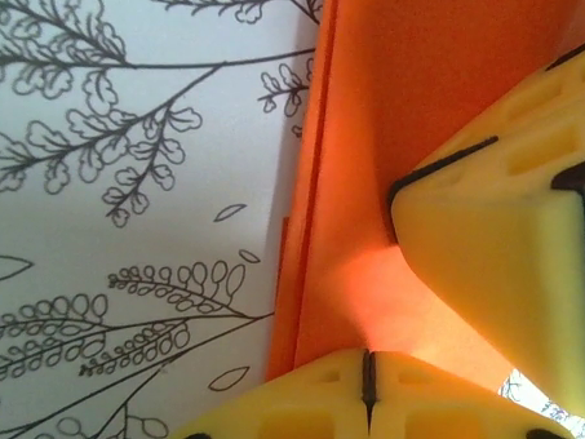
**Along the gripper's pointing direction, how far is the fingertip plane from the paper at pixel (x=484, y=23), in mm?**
28 mm

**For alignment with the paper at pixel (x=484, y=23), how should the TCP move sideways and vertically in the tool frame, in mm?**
21 mm to the right and 59 mm up

